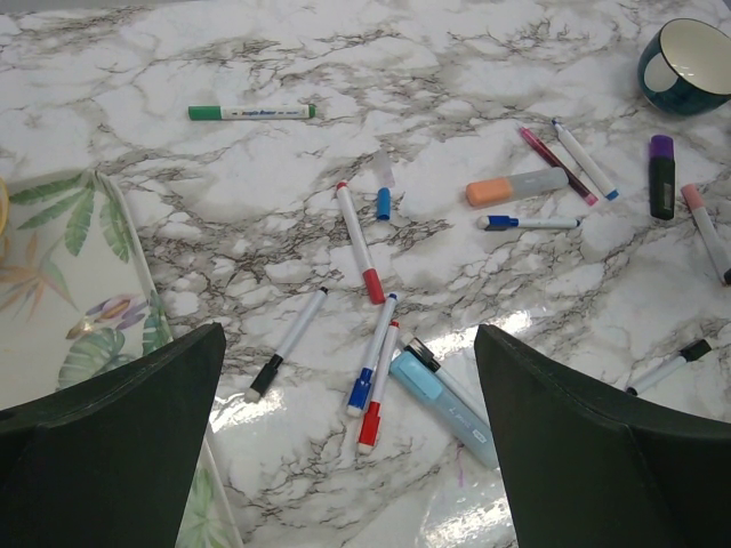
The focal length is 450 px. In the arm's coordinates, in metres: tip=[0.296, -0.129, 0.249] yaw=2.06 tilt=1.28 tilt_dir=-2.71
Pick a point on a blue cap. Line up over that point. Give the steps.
Blue cap: at (361, 388)
Where the gripper would land: (314, 414)
Gap right in the image: about 0.035 m
Gap up in the image: about 0.020 m
Image right, in the arm's axes = (cos(yaw), sin(yaw)) = (cos(2.06), sin(2.06)) = (-0.470, 0.883)
Image up, in the arm's axes = (-sin(yaw), cos(yaw)) = (-0.883, -0.470)
Move = gap right * image right + gap up * image up = 0.035 * (-0.470, 0.883) + 0.020 * (-0.883, -0.470) = (-0.034, 0.022) m
Goal = tip + move = (0.296, -0.129) + (-0.034, 0.022) = (0.262, -0.107) m
Distance to move = sqrt((-0.034)^2 + 0.022^2) = 0.040 m
Lined up already (within 0.02 m)? 0.040 >= 0.02, so no
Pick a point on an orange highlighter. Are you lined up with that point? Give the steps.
Orange highlighter: at (516, 187)
Where the gripper would land: (314, 414)
Gap right in the image: about 0.194 m
Gap up in the image: about 0.221 m
Image right, in the arm's axes = (cos(yaw), sin(yaw)) = (cos(2.06), sin(2.06)) = (-0.470, 0.883)
Image up, in the arm's axes = (-sin(yaw), cos(yaw)) = (-0.883, -0.470)
Move = gap right * image right + gap up * image up = 0.194 * (-0.470, 0.883) + 0.221 * (-0.883, -0.470) = (-0.286, 0.067) m
Goal = tip + move = (0.296, -0.129) + (-0.286, 0.067) = (0.010, -0.062) m
Distance to move = sqrt((-0.286)^2 + 0.067^2) = 0.294 m
Lined up (within 0.02 m)? 0.294 >= 0.02, so no
